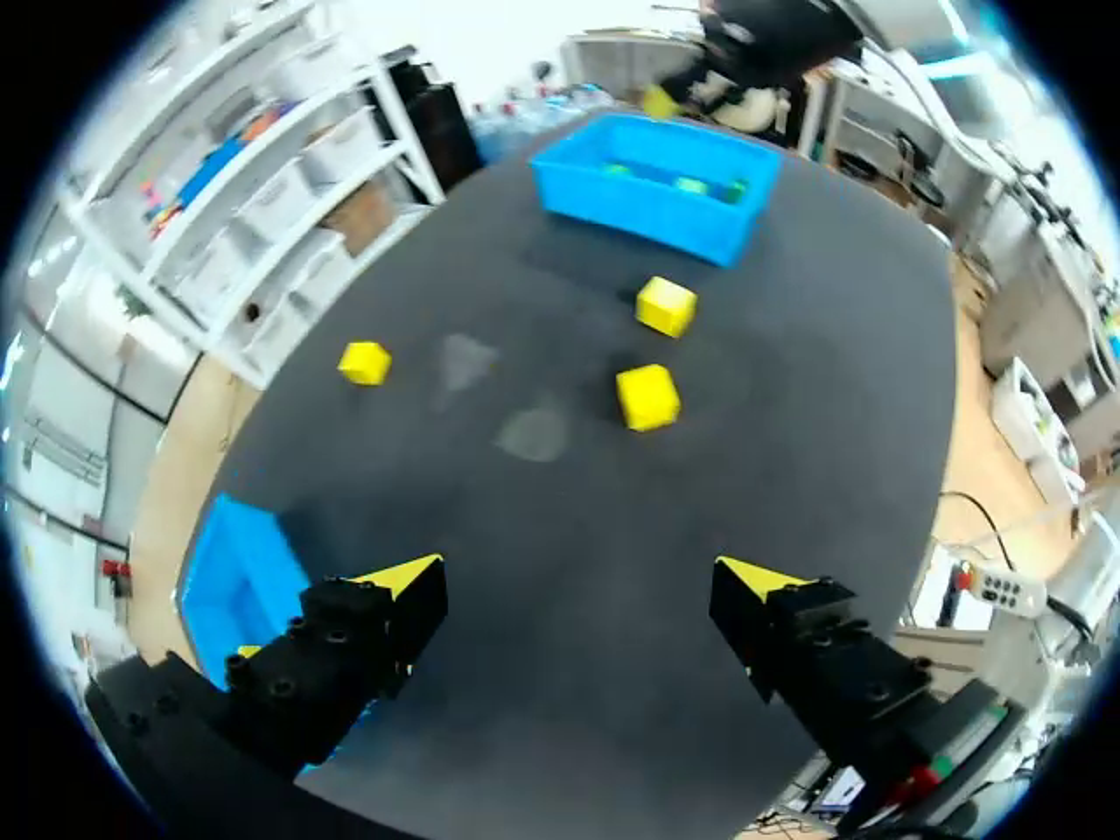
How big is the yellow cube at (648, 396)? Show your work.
Physical span: about 4.1 cm
Opposite edges: (640, 369), (657, 425)
Span in the image = sqrt((657 - 640)^2 + (425 - 369)^2) = 59 px
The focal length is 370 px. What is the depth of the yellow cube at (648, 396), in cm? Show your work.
Distance = focal length * physical span / span in the image = 370 * 4.1 / 59 = 25.7 cm
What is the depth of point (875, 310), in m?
0.275
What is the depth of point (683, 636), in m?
0.206
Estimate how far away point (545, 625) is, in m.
0.221
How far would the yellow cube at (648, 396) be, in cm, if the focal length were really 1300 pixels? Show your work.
Distance = focal length * physical span / span in the image = 1300 * 4.1 / 59 = 90.3 cm
